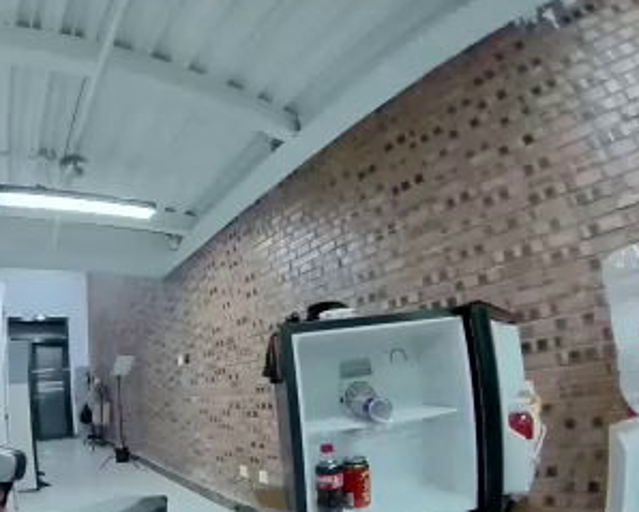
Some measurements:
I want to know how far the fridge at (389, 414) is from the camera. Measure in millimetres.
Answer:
The fridge at (389, 414) appears at a camera distance of 675 mm.
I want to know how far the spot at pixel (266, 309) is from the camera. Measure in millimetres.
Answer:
The spot at pixel (266, 309) appears at a camera distance of 2323 mm.
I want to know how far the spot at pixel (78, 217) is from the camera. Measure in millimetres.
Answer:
The spot at pixel (78, 217) appears at a camera distance of 2653 mm.
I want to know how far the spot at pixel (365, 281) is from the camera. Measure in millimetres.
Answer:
The spot at pixel (365, 281) appears at a camera distance of 1820 mm.
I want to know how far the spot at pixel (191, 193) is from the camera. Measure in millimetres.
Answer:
The spot at pixel (191, 193) appears at a camera distance of 3032 mm.
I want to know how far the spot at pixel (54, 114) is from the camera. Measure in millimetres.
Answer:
The spot at pixel (54, 114) appears at a camera distance of 1684 mm.
